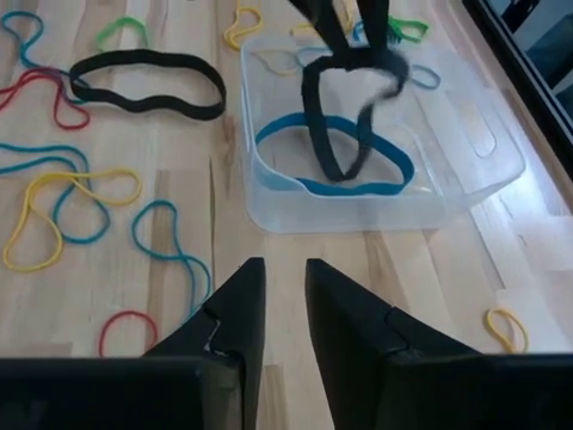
Prompt: The spot at pixel x=48, y=163 nearer to the lens than the spot at pixel x=74, y=352? (yes/no)
Response: No

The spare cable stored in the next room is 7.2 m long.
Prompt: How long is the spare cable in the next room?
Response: The spare cable is 7.2 m long.

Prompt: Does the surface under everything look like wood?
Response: Yes, it looks like light-colored wood.

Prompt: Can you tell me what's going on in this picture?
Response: A dark gripper holds a black band over a translucent plastic container on a wooden surface, with colorful rubber bands scattered around and another gripper's dark fingers in the foreground.

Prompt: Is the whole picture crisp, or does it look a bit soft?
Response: It looks a bit soft, with some blur around the dark gripper near the top.

Prompt: Who's farther from the camera here, the spot at pixel x=199, y=303 or the spot at pixel x=402, y=104?
Response: The spot at pixel x=402, y=104

Prompt: is the spot at pixel x=219, y=179 more distant from the lens than the bin at x=474, y=143
(yes/no)
Response: No

Prompt: Quick one: depth of the spot at pixel x=464, y=209 in centimetres?
Response: ~34.8 centimetres

